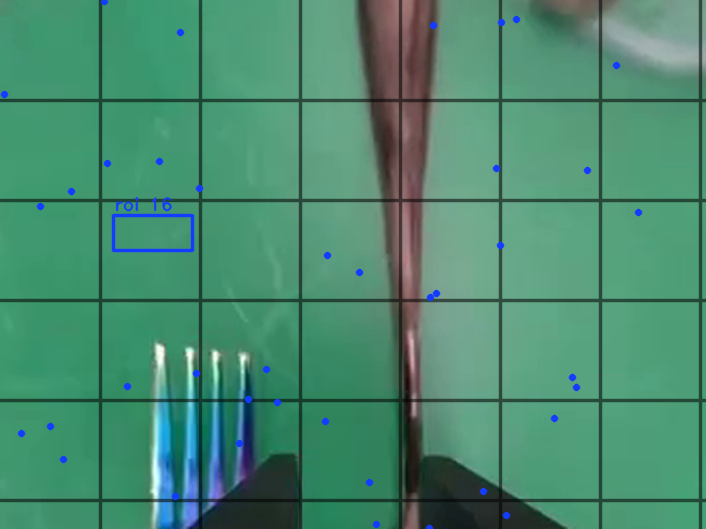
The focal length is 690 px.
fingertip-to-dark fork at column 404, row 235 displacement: Right 2 cm, up 2 cm and forward 9 cm
